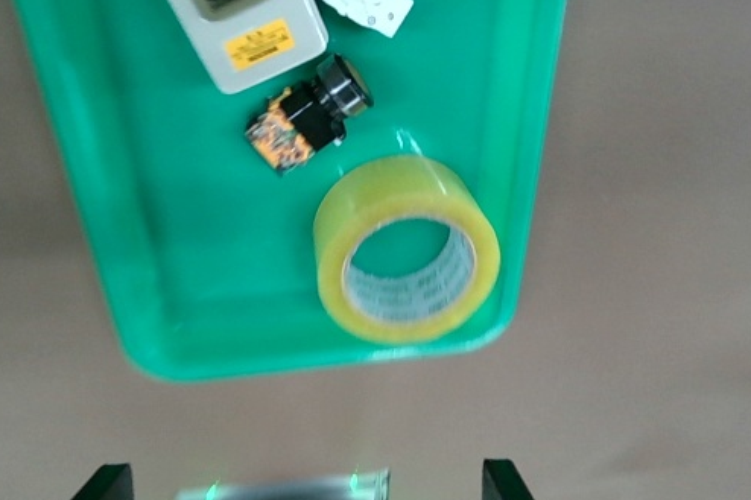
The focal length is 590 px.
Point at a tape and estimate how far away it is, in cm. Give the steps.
Location: (412, 307)
Edge pixels: (400, 157), (414, 342)
Span in pixels = √((414 − 400)² + (342 − 157)²) = 186 px
Physical span ≈ 11.9 cm
Depth = focal length × physical span / span in pixels = 590 × 11.9 / 186 = 37.7 cm
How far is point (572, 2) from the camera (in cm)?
32.5
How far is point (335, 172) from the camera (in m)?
0.36
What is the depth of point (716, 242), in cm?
43.6
